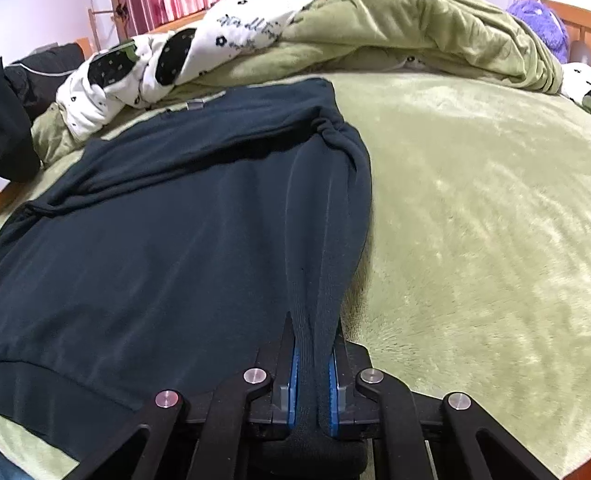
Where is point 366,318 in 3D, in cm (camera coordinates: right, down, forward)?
(3.9, 4.3, 14.9)

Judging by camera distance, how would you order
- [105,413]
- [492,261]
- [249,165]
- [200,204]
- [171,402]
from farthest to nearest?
[249,165]
[200,204]
[492,261]
[105,413]
[171,402]

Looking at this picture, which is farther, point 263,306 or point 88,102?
point 88,102

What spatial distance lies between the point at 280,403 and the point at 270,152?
257 millimetres

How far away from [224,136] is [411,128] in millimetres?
222

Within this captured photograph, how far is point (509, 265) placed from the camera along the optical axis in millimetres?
150

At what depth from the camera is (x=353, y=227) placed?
0.579 ft

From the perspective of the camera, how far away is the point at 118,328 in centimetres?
15.7

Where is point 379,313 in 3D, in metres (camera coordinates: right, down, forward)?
(0.046, 0.041, 0.149)

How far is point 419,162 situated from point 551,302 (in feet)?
0.576

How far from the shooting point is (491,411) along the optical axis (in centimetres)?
9.6

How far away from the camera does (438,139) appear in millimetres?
280

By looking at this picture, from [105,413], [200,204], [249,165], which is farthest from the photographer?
[249,165]

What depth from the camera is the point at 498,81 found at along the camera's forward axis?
1.583 feet

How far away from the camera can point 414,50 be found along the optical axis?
0.534 meters

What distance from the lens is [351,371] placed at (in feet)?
0.276

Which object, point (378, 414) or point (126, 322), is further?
point (126, 322)

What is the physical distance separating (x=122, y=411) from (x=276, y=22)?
715mm

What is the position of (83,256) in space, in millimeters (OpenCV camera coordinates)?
(-216, 15, 230)

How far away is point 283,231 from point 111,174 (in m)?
0.285

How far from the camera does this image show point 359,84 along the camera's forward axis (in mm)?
475

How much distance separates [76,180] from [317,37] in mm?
543

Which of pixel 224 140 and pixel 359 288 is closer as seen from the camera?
pixel 359 288
